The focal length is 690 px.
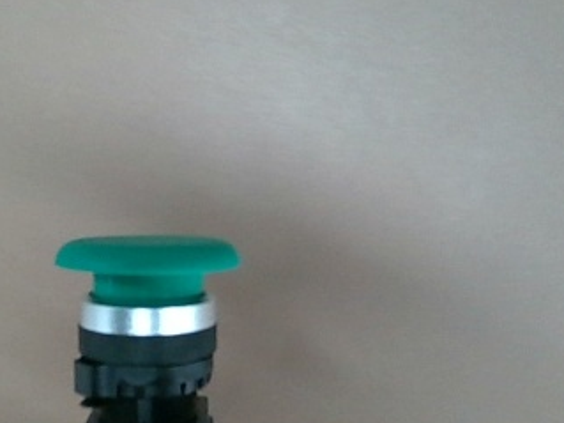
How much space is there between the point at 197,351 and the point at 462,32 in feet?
0.813

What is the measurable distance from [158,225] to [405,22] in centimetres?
15.4

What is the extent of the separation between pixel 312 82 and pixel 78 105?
117 millimetres

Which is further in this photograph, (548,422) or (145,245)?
(548,422)

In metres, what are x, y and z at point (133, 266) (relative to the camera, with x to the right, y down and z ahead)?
(-0.030, 0.011, 0.135)

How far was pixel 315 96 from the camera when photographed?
0.338m

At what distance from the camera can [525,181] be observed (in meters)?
0.341

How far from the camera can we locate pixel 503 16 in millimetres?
333

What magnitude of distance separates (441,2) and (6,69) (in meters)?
0.214

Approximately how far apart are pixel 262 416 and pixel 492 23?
22.2 cm

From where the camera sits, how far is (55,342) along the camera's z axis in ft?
1.153

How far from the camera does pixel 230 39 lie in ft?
1.100

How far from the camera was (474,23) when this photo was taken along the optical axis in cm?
33.4

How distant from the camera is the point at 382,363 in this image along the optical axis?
0.350 metres

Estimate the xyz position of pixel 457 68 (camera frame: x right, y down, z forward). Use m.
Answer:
(0.081, -0.067, 0.336)

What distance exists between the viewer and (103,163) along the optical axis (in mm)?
342

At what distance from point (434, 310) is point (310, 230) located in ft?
0.238

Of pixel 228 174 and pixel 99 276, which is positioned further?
pixel 228 174

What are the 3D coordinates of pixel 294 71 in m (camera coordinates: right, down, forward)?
(0.005, -0.067, 0.336)

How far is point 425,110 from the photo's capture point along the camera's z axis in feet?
1.108

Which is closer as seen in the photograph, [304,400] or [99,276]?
[99,276]
